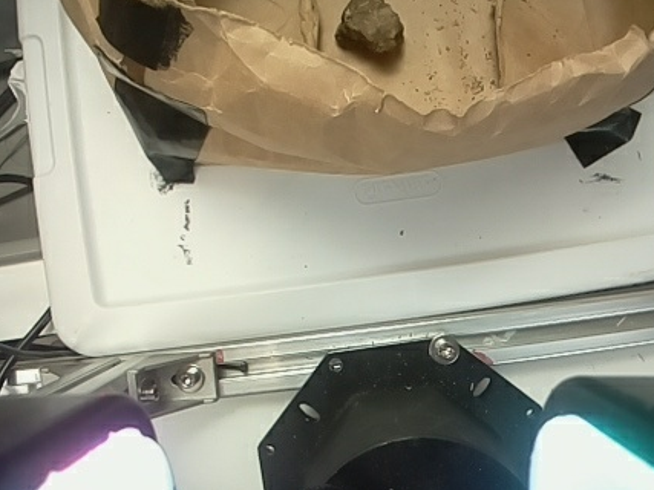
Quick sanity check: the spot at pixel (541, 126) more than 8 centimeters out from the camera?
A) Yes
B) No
A
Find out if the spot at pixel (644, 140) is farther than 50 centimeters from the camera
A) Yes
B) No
B
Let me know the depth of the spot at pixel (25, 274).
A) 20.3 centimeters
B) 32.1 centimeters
B
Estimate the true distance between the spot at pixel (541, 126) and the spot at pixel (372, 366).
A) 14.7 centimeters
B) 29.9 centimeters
A
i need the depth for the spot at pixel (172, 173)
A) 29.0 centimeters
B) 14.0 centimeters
A
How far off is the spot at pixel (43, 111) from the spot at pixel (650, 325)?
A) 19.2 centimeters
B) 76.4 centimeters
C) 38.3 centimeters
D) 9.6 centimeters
C
